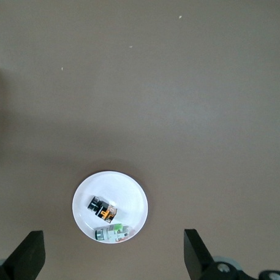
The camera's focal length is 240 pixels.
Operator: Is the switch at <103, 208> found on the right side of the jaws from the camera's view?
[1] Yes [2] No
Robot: 2
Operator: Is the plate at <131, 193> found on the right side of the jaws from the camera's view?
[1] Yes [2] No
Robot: 1
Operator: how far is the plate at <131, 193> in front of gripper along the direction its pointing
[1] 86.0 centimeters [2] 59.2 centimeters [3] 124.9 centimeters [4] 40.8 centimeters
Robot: 4
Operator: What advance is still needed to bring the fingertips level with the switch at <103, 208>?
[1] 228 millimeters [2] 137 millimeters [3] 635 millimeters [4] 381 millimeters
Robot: 4
